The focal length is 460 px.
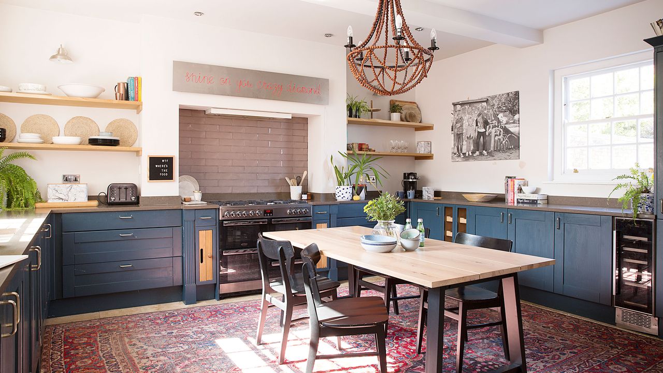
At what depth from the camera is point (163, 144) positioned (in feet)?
15.6

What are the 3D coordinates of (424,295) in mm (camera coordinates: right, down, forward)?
(676, 789, 3340)

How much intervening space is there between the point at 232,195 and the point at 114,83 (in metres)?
1.75

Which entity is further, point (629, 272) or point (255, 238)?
point (255, 238)

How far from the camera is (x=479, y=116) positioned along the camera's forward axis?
19.3 ft

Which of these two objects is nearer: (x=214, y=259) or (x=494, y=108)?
(x=214, y=259)

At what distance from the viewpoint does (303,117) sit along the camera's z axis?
5.95 metres

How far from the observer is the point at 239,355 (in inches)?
127

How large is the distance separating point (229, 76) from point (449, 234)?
3.16m

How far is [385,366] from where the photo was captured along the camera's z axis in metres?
2.62

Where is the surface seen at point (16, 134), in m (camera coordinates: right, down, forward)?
(-3.06, -0.50, 4.46)

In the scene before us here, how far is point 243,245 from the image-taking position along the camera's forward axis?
190 inches

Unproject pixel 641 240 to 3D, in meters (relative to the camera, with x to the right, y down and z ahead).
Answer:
(2.53, 0.44, 3.75)

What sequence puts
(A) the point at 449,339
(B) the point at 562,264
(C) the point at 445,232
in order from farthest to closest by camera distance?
(C) the point at 445,232
(B) the point at 562,264
(A) the point at 449,339

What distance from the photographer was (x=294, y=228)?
16.8 feet

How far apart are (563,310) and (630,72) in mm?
2423

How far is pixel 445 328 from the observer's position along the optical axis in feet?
12.3

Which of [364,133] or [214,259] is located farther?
[364,133]

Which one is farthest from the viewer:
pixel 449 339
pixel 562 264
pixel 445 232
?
pixel 445 232

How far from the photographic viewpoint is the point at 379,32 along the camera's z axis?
281cm

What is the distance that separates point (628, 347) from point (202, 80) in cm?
451

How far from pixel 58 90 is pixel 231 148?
1.85m

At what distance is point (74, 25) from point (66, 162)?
1399 millimetres
